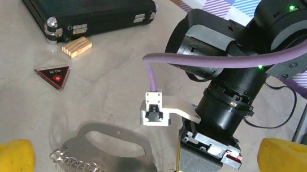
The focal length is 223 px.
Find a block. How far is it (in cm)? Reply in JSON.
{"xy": [76, 46], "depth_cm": 47.4}
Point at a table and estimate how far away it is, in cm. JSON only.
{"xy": [17, 101], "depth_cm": 36.4}
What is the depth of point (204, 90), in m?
0.294
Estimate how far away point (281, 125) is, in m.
0.508
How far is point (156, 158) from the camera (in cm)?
36.6
